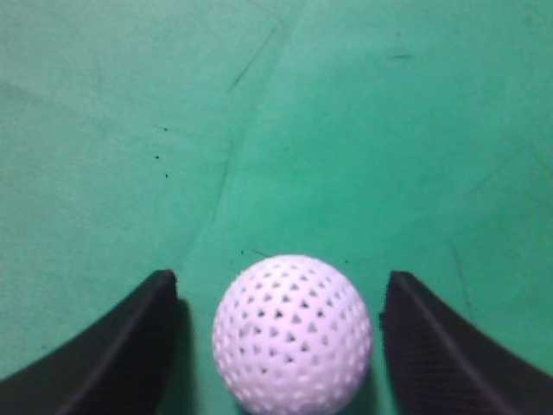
Input: Based on this photo, what's the distance between the surface at 400,166 and the surface at 197,351? I need it in cm. Tell me briefly.
Output: They're about 8.6 centimetres apart.
Input: Which lies at a shorter distance from the camera: the surface at 308,391 or the surface at 355,180? Tell me briefly.
Output: That's the surface at 308,391.
Input: I'd like the distance from the camera to the surface at 47,41. I need it in cm. Tell me briefly.
Output: Around 15.3 centimetres.
